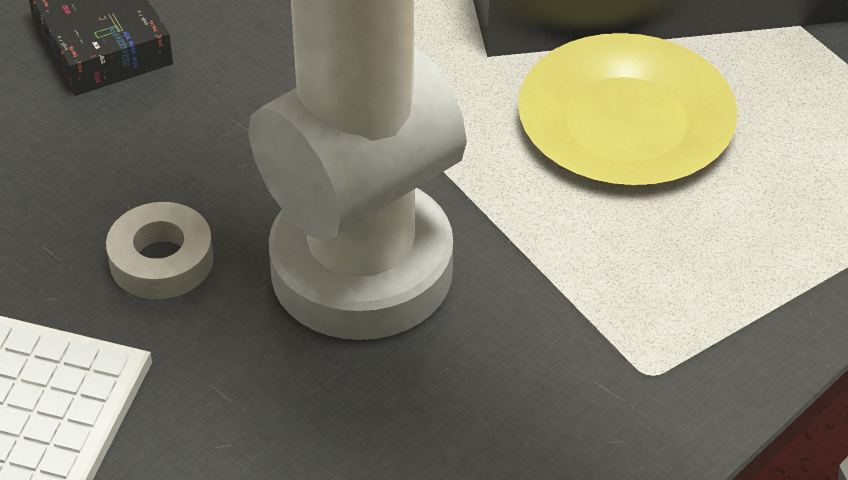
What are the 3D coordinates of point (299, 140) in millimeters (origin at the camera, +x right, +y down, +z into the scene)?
(-70, -56, 1093)

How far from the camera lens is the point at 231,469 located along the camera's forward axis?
44.46 inches

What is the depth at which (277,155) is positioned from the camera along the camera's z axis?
112.7 cm

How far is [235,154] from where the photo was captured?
130.3 centimetres

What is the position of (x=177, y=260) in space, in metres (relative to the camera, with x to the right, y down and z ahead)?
(-0.153, 0.013, 1.213)

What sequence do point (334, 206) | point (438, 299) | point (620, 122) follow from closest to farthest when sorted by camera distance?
point (334, 206)
point (438, 299)
point (620, 122)

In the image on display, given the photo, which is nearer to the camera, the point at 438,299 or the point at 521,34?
the point at 438,299

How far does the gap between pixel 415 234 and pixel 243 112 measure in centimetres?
19.0

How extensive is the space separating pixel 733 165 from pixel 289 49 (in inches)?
12.62

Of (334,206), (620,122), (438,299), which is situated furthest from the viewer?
(620,122)

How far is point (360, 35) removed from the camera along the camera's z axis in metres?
1.04

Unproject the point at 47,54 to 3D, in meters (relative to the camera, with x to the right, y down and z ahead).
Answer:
(-0.263, -0.130, 1.369)

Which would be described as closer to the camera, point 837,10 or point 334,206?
point 334,206

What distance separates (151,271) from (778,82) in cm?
45.3

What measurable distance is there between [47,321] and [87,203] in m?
0.10

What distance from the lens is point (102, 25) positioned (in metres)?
1.35

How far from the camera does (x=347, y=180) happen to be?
109.2cm

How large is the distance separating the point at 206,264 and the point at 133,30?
0.21 m

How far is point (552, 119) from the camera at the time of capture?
1308 millimetres

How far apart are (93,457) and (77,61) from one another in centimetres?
32.0

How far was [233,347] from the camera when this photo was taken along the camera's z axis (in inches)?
46.88

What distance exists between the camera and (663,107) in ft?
4.34

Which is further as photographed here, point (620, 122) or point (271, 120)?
point (620, 122)
